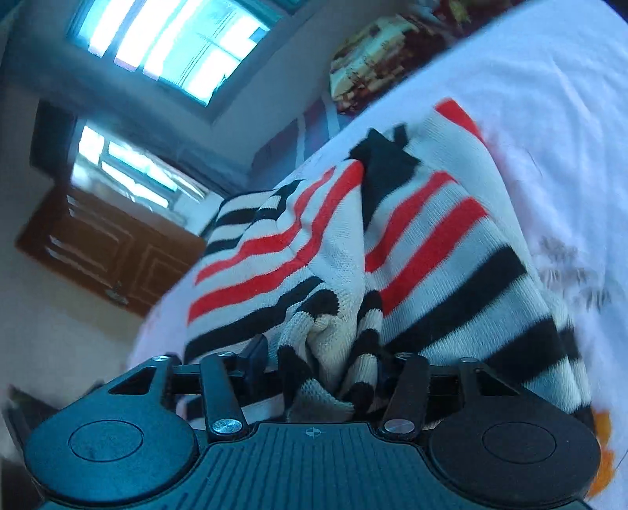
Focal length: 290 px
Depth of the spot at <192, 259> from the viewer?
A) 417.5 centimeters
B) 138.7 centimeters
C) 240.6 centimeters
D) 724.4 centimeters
C
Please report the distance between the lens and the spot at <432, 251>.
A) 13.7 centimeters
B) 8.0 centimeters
A
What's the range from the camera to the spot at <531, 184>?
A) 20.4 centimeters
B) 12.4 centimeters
B
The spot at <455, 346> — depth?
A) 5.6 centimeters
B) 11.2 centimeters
B
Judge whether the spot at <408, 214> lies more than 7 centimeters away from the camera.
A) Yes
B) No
A
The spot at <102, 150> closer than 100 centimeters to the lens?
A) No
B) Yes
A
